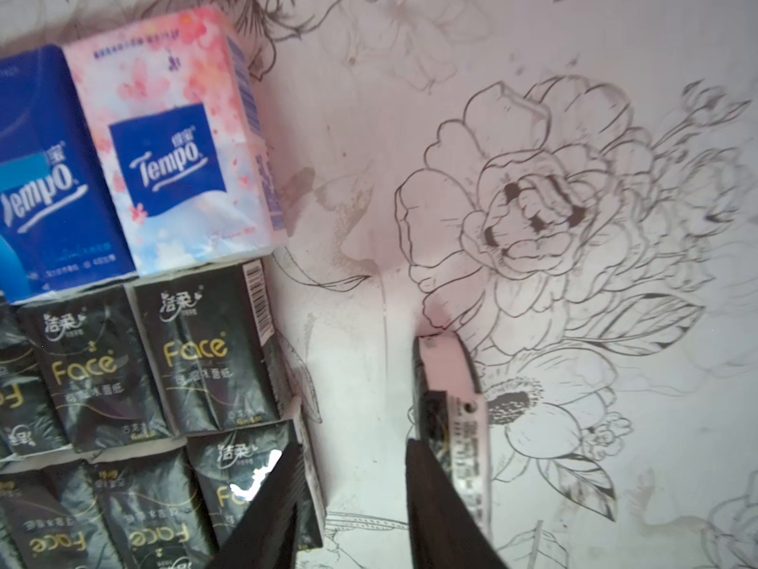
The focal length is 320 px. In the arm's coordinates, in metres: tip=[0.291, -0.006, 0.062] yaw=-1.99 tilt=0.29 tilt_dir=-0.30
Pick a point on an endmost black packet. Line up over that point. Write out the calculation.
Endmost black packet: at (147, 492)
Going straight down, the gripper lands at: (362, 373)
Error right in the picture ~ -0.091 m
Error up in the picture ~ -0.043 m
Picture right, in the arm's axes = (cos(yaw), sin(yaw)) = (cos(-1.99), sin(-1.99)) = (-0.407, -0.913)
Picture up, in the arm's axes = (-sin(yaw), cos(yaw)) = (0.913, -0.407)
Move = error right * picture right + error up * picture up = -0.091 * (-0.407, -0.913) + (-0.043) * (0.913, -0.407) = (-0.002, 0.101) m
New position = tip + move = (0.291, -0.006) + (-0.002, 0.101) = (0.289, 0.095) m
Distance to move = sqrt((-0.002)**2 + 0.101**2) = 0.101 m
Lined up before moving (within 0.02 m)? 0.101 >= 0.02, so no
